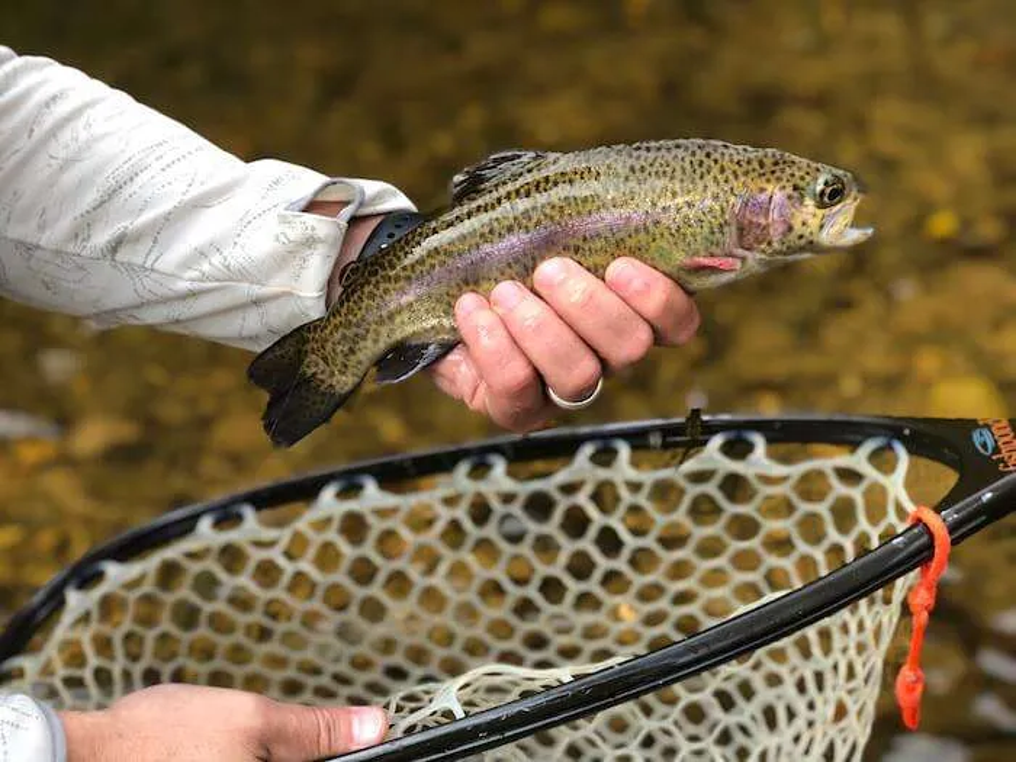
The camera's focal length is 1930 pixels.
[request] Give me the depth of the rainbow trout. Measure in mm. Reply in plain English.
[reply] Somewhere near 716 mm.
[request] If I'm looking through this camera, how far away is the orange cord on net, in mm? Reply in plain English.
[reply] Approximately 723 mm.
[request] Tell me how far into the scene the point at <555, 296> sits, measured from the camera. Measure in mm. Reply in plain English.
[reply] 709 mm from the camera.
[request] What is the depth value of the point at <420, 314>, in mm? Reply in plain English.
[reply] 744 mm or so.
